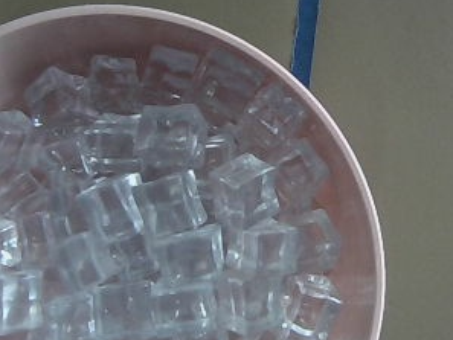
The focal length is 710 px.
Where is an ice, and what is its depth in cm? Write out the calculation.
Location: (243, 182)
Opposite edges: (239, 155), (249, 226)
Apparent size = √((249 - 239)² + (226 - 155)²) = 72 px
Physical size ≈ 3.0 cm
Distance = focal length × physical size / apparent size = 710 × 3.0 / 72 = 29.6 cm
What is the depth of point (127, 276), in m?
0.297
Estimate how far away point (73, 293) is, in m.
0.298
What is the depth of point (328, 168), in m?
0.301
